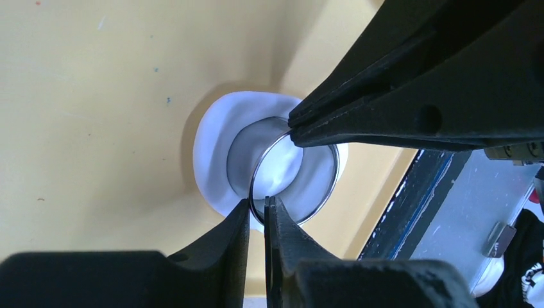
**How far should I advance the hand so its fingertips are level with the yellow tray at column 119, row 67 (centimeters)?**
2.3

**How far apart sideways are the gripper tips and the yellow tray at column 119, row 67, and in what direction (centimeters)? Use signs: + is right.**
-5.7

